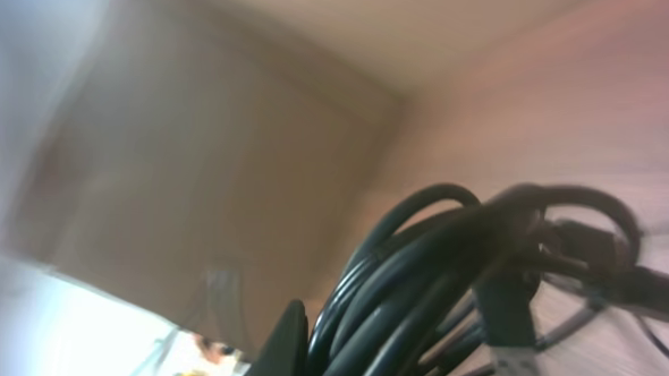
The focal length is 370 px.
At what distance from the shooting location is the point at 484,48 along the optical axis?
2.136ft

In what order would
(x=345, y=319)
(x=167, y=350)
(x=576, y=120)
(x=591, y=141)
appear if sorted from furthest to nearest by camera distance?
1. (x=167, y=350)
2. (x=576, y=120)
3. (x=591, y=141)
4. (x=345, y=319)

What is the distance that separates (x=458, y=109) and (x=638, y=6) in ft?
0.995

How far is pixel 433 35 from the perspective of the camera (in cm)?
67.8

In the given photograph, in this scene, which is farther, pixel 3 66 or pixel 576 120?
pixel 3 66

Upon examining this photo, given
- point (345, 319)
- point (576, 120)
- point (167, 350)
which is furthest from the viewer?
point (167, 350)

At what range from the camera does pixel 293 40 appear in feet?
3.049

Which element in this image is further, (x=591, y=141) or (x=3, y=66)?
(x=3, y=66)

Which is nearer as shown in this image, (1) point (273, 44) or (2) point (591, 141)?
(2) point (591, 141)

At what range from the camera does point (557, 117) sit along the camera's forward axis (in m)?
0.440

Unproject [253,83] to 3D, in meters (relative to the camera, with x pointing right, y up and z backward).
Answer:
(-0.204, 0.263, -0.912)

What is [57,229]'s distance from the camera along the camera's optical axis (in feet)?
2.772

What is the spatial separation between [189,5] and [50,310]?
2.182 meters

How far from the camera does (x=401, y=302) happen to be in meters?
0.067

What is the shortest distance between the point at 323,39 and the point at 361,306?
884 millimetres

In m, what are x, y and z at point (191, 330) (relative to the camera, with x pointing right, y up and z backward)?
(-0.355, -0.351, -0.897)

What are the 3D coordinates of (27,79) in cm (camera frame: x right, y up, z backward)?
(-85.1, 30.1, -97.9)

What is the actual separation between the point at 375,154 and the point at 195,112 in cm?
46.9

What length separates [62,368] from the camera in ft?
7.047

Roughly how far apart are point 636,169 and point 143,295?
0.955m

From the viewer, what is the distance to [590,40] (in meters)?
0.450

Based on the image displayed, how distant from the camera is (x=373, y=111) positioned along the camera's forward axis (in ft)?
3.212

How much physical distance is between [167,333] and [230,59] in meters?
1.995
